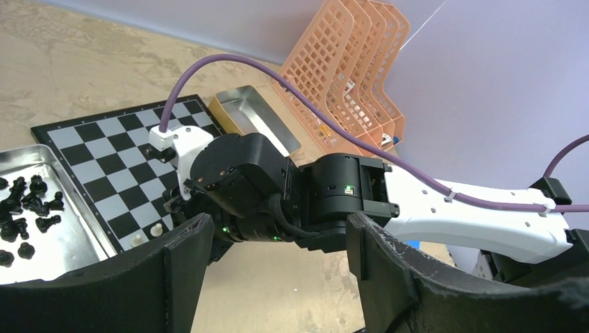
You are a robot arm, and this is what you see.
### How far away from the viewer does point (511, 166) sit?
(A) 730.8 cm
(B) 160.9 cm
(C) 75.5 cm
(D) 342.9 cm
C

### Is point (501, 148) or is point (517, 270) the farther one from the camera?
(A) point (517, 270)
(B) point (501, 148)
B

### Does point (93, 192) lie farther from the camera than point (543, 257)?
(A) Yes
(B) No
A

### which is nearer, point (134, 84) or point (205, 248)
(A) point (205, 248)
(B) point (134, 84)
A

